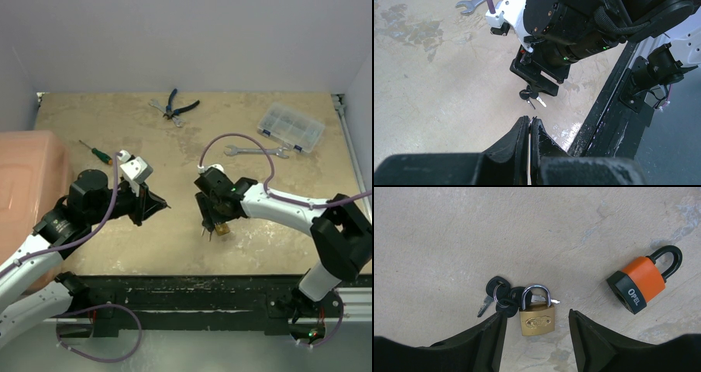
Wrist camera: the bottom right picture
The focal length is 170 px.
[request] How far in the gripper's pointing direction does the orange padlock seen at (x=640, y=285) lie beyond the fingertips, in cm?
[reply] 2.2 cm in the pointing direction.
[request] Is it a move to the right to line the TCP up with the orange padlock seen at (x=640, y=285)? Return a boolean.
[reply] True
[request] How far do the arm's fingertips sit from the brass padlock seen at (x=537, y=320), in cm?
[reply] Roughly 3.1 cm.
